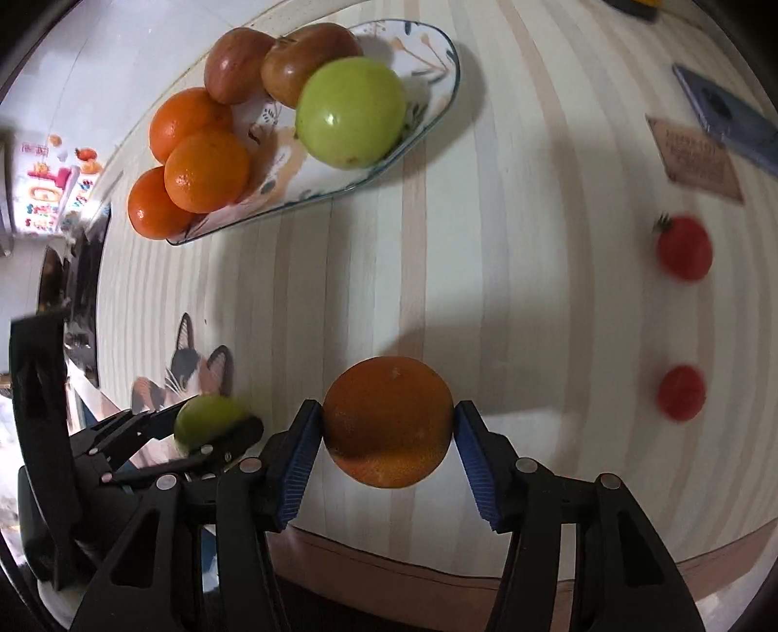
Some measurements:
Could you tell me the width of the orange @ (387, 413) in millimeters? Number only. 47
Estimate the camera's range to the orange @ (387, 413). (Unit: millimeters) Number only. 96
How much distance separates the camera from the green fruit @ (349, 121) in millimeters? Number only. 105
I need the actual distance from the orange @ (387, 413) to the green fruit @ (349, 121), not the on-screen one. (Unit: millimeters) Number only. 117
